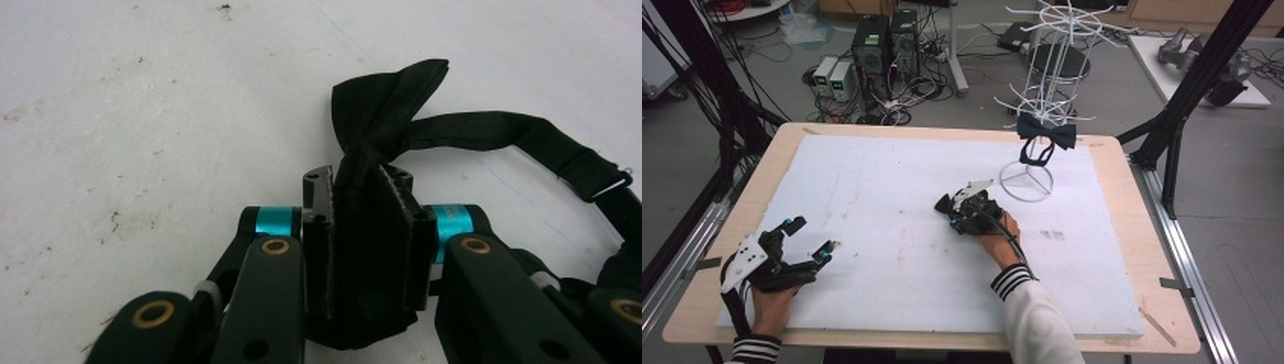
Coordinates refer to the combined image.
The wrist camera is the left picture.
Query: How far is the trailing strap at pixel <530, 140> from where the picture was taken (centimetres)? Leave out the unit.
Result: 12.2
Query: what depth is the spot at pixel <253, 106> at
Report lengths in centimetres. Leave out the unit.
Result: 14.0
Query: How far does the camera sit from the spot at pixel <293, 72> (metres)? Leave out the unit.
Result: 0.150
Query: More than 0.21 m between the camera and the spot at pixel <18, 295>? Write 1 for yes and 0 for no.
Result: 0
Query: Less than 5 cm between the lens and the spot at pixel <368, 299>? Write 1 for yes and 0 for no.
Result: 0
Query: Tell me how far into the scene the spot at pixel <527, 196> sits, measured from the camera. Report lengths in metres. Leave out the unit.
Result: 0.128
